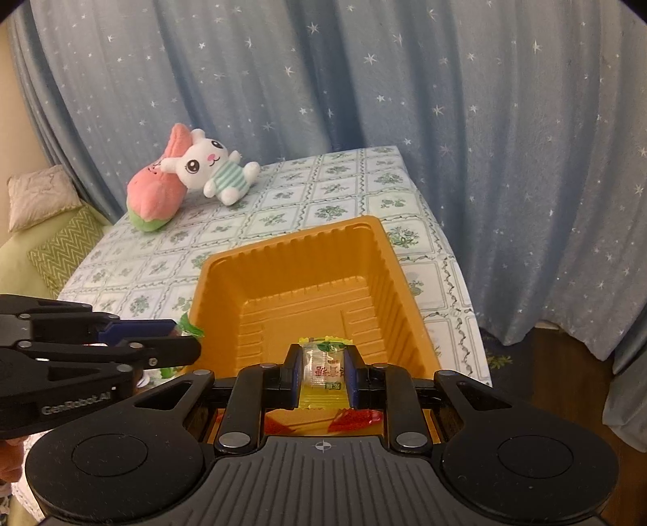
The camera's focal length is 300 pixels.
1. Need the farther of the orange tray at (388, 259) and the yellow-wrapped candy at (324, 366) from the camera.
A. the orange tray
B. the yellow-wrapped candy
A.
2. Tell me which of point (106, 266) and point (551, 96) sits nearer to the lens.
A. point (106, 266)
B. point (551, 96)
B.
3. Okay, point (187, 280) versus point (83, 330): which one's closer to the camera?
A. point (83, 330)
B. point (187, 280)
A.
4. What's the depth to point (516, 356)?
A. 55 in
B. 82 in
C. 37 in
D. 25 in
C.
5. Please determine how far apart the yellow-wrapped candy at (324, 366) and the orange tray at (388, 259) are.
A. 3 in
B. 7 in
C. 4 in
B.
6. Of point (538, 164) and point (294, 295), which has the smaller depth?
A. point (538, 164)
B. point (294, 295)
B.
